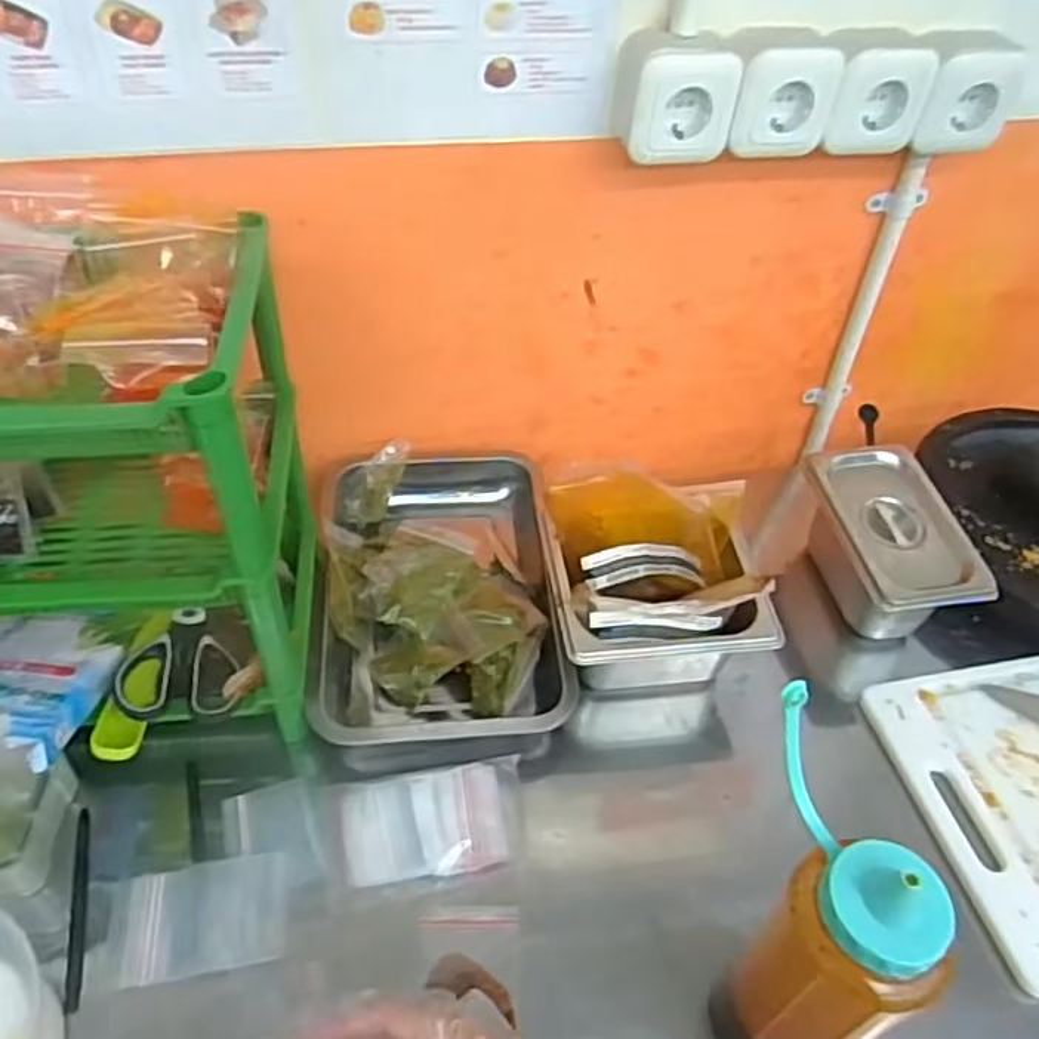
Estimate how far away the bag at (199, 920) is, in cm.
59.3
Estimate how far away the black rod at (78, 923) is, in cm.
60.5
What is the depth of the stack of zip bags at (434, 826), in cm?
63.9
